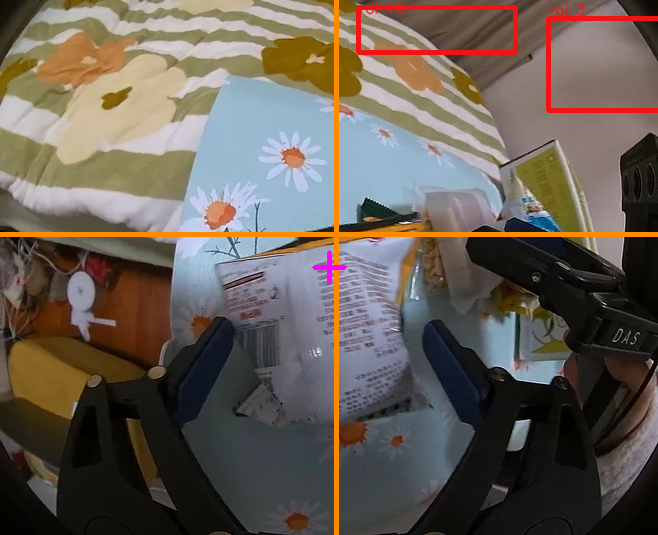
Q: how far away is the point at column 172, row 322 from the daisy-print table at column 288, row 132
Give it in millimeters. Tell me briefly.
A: 168 millimetres
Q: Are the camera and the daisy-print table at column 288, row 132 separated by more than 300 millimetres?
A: no
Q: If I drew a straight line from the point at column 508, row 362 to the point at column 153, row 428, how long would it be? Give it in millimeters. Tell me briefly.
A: Straight line: 379 millimetres.
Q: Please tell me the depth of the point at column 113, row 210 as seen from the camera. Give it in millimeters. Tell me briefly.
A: 253 millimetres or so.
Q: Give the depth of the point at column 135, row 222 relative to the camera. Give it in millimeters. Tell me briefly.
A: The point at column 135, row 222 sits about 276 millimetres away.
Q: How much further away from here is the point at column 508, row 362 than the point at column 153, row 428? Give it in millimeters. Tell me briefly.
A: 215 millimetres, approximately.
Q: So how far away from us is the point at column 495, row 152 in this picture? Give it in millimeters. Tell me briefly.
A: About 745 millimetres from the camera.
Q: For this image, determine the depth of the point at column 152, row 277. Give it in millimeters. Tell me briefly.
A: I'd say 712 millimetres.
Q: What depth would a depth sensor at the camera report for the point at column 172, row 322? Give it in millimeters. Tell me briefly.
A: The point at column 172, row 322 sits about 127 millimetres away.
